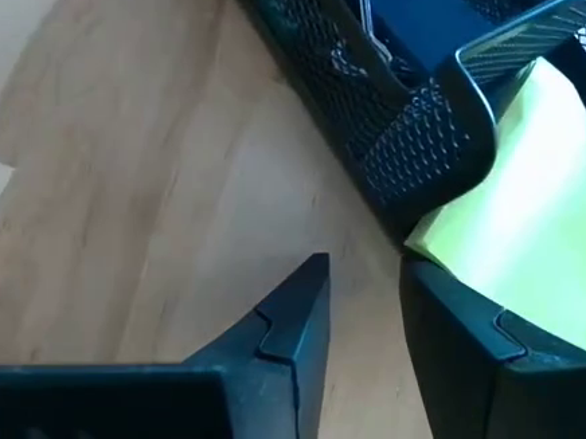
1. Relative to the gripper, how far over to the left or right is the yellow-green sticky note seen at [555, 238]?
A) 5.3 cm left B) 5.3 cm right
B
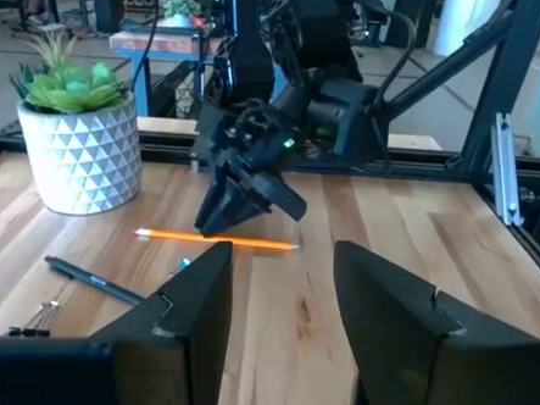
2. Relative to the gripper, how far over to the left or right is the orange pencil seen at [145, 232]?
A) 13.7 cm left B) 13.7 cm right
A
